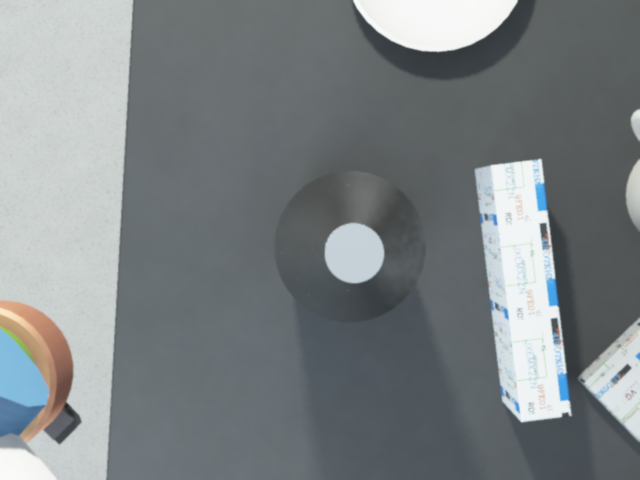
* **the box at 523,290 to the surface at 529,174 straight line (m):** 0.08
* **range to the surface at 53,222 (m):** 1.80
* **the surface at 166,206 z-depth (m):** 0.86
